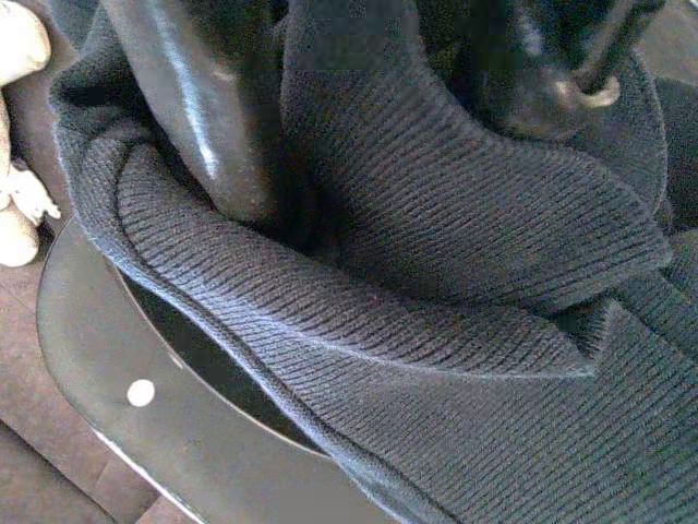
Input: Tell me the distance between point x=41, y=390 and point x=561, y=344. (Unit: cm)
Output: 90.4 cm
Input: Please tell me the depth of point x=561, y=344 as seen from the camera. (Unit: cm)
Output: 6.6 cm
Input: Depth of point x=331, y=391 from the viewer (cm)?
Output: 7.7 cm
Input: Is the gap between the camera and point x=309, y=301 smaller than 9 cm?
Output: Yes
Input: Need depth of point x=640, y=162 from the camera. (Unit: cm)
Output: 7.2 cm
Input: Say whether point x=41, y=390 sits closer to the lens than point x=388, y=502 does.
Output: No
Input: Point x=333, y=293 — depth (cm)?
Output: 6.1 cm
